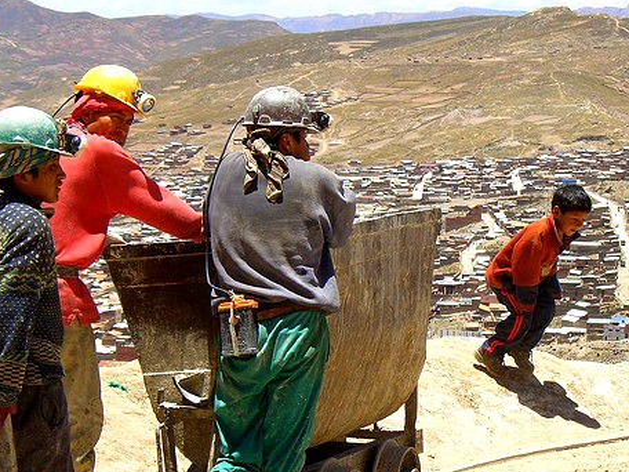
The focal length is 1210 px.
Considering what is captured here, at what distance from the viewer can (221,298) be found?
4.28 metres

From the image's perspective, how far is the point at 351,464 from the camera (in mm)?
5025

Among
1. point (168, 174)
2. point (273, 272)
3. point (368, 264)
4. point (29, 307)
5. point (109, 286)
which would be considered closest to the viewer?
point (29, 307)

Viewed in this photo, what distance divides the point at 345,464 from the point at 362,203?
161 feet

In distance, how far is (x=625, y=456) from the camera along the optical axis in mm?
7033

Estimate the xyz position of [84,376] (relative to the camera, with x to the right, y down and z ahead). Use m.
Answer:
(-0.86, 0.52, 4.56)

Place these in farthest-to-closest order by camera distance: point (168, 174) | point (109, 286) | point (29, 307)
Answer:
point (168, 174), point (109, 286), point (29, 307)

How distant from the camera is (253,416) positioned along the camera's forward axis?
4.29 m

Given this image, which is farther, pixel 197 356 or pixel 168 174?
pixel 168 174

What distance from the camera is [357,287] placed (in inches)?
197

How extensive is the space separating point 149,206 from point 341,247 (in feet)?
2.66

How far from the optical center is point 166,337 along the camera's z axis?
4.80 m

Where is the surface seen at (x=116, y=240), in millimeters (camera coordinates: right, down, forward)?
(-793, 20, 4897)

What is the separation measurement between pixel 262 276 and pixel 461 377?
4.39 meters

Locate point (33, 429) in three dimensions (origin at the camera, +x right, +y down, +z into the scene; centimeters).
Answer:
(-82, 57, 356)

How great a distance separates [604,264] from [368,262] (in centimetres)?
4181

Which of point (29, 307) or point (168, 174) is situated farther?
point (168, 174)

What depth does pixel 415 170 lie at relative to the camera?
7529cm

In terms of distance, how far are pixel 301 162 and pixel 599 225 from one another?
5037 cm

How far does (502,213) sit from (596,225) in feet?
18.9

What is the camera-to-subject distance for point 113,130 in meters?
4.74

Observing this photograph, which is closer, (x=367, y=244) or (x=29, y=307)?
(x=29, y=307)

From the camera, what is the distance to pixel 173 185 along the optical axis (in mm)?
69341
